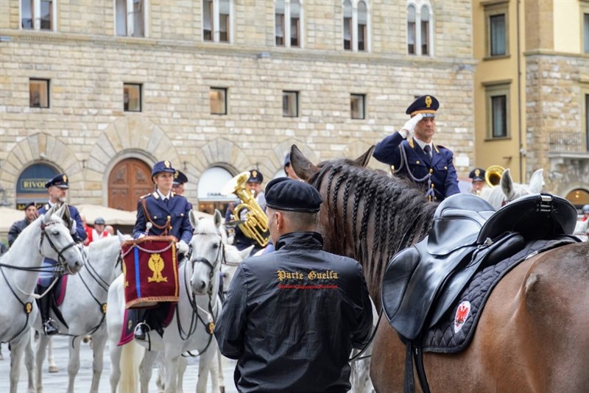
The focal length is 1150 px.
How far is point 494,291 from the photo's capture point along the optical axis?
4.40 metres

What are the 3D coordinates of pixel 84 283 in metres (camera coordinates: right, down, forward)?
(-2.47, 1.03, 13.59)

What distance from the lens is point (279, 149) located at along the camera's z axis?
38.6 m

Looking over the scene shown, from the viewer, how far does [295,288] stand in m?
4.60

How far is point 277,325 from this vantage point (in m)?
4.58

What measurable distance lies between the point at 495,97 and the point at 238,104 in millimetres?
12458

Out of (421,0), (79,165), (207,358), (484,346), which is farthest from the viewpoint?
(421,0)

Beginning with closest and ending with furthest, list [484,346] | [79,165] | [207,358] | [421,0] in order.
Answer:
[484,346] → [207,358] → [79,165] → [421,0]

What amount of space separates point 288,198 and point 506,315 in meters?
1.04

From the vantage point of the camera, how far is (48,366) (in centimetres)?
1653

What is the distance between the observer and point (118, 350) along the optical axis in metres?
11.9

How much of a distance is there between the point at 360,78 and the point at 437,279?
3604 cm

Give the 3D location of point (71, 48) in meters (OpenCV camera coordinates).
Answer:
(-6.79, -4.51, 35.06)

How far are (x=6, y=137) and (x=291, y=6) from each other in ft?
35.4

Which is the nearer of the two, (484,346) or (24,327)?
(484,346)

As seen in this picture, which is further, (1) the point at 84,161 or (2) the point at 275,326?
(1) the point at 84,161

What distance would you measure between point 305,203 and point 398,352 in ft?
2.56

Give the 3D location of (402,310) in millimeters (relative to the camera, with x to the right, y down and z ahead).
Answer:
(456, 481, 4879)

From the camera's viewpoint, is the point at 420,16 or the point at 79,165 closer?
the point at 79,165

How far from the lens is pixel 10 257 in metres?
12.3

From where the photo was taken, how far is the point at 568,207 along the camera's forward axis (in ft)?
15.6

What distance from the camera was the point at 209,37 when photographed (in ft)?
124

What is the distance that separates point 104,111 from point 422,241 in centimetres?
3127
